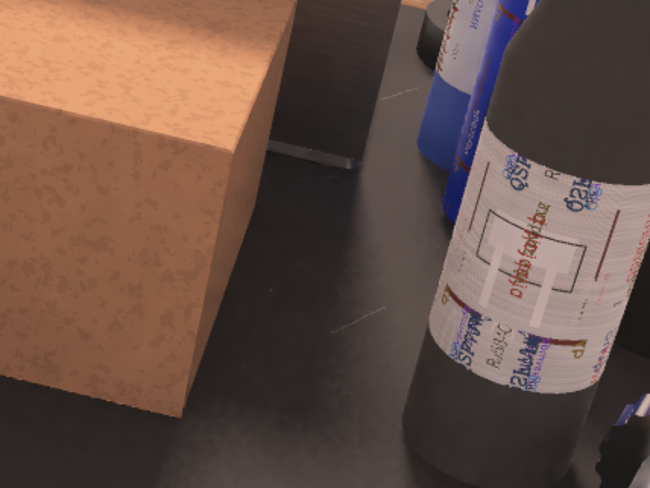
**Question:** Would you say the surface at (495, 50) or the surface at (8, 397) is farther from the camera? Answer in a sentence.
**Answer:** I'd go with the surface at (495, 50).

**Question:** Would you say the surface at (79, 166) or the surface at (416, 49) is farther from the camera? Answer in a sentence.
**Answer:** I'd go with the surface at (416, 49).

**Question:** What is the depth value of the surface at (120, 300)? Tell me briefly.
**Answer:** Close to 48 centimeters.

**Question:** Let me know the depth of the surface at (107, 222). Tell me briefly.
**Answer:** About 46 centimeters from the camera.

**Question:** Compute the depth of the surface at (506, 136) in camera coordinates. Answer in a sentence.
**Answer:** The depth is 45 centimeters.

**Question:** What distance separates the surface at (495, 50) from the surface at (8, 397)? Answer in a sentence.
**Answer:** They're about 26 centimeters apart.

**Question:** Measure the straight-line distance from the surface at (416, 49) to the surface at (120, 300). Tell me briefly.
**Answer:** Straight line: 42 centimeters.

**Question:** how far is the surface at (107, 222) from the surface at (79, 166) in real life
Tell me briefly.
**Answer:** ~2 centimeters

